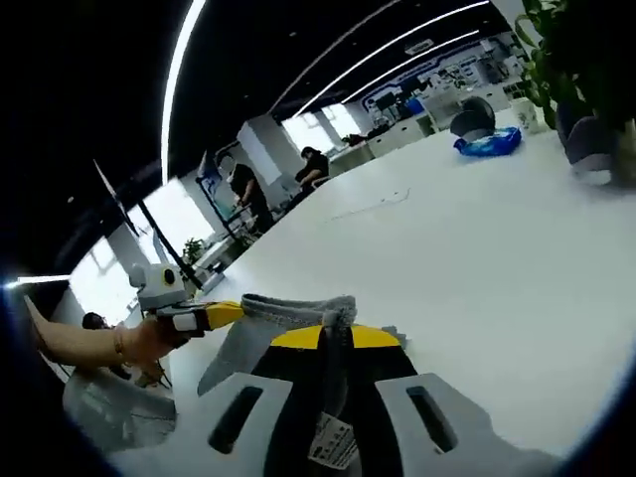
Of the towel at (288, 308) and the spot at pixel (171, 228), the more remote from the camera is the spot at pixel (171, 228).
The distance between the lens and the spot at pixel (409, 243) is 27.2 centimetres.
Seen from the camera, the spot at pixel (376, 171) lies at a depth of 76.7 centimetres.
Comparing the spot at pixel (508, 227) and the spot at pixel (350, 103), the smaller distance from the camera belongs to the spot at pixel (508, 227).
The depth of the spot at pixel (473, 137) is 34.3 centimetres.
